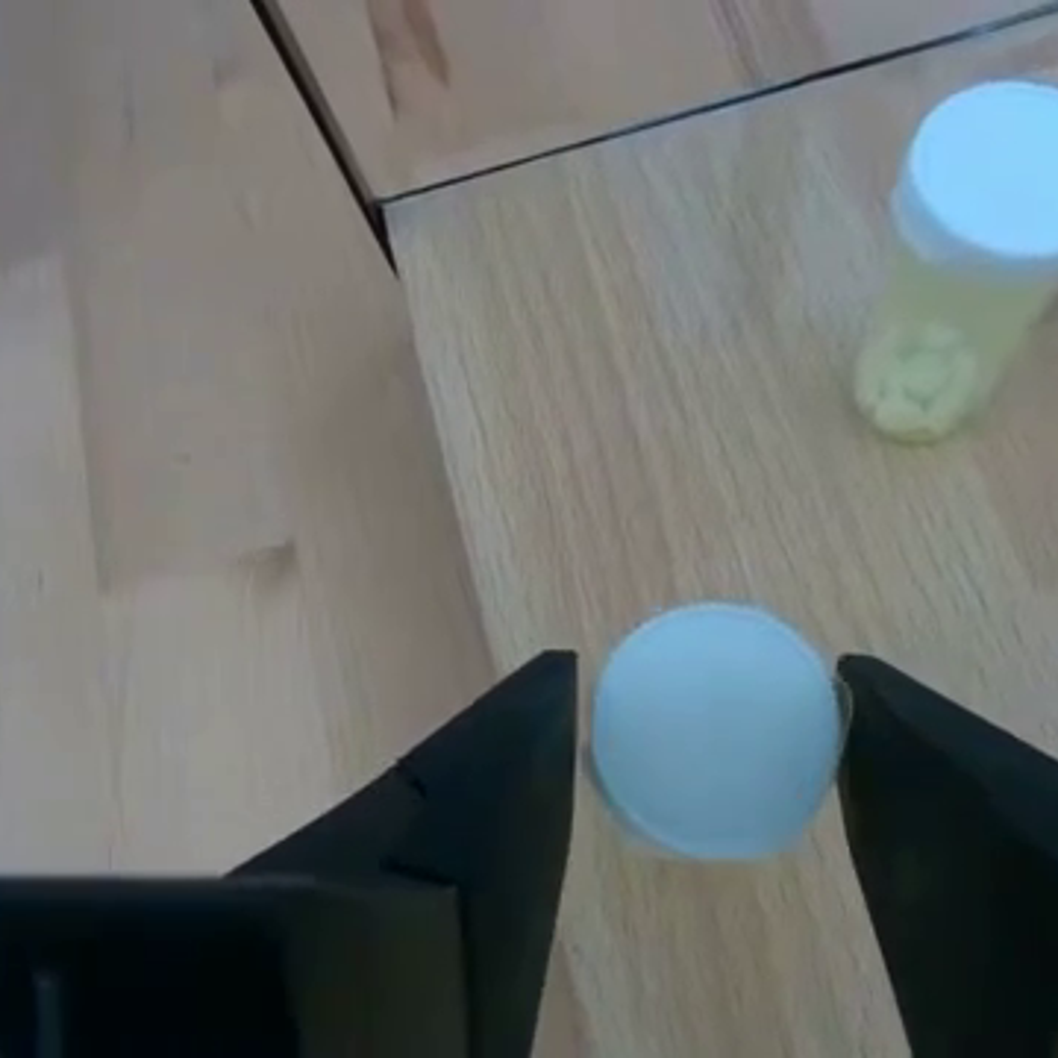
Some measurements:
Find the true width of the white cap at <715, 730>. 26 mm wide.
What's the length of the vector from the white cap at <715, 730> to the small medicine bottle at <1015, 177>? Just about 77 mm.
